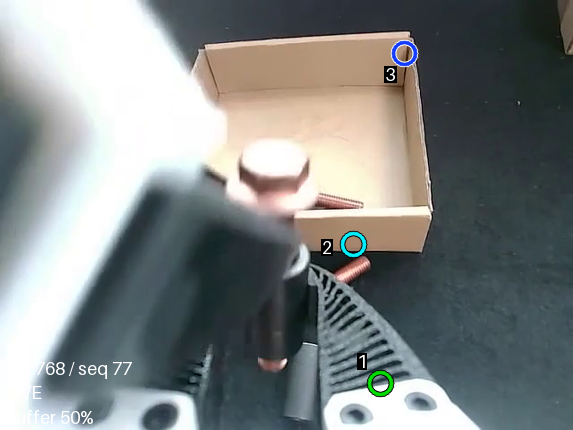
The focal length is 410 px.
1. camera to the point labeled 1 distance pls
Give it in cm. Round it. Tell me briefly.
Around 8 centimeters.
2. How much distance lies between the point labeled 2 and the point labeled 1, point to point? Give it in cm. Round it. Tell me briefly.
Approximately 16 centimeters.
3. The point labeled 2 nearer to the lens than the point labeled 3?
yes
